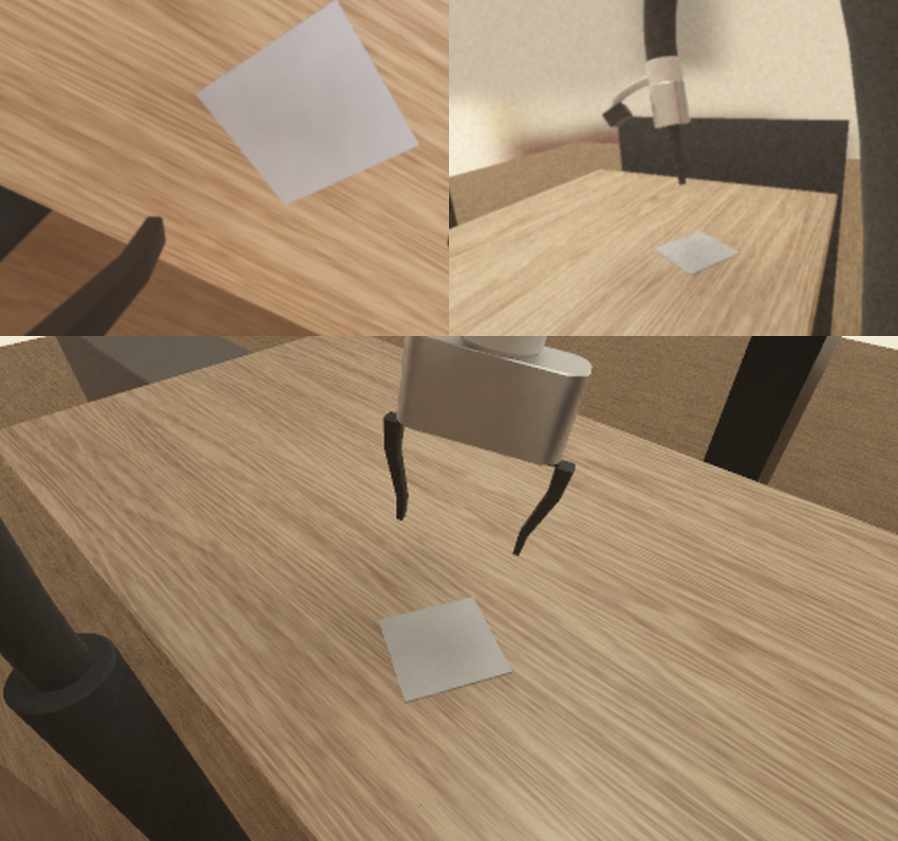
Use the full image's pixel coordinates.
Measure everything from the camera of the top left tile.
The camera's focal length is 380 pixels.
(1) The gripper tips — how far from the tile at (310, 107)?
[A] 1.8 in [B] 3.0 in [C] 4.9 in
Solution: [C] 4.9 in
